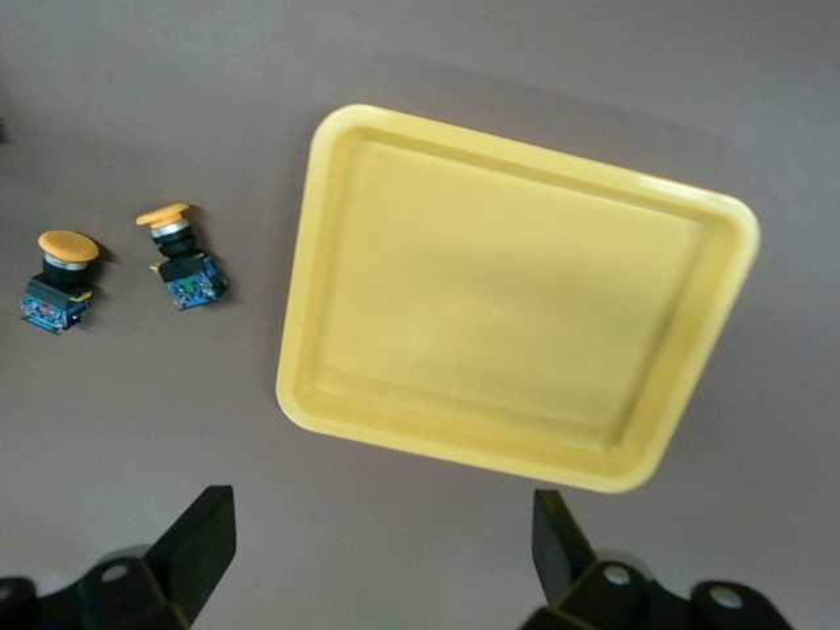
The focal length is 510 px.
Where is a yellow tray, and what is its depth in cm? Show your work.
Pixel: (525, 302)
Edges: (294, 256), (708, 358)
Apparent size = √((708 − 294)² + (358 − 256)²) = 426 px
Physical size ≈ 33.3 cm
Depth = focal length × physical size / apparent size = 510 × 33.3 / 426 = 39.9 cm
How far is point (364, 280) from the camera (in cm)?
41.4
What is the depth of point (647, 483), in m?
0.474
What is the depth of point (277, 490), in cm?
49.0
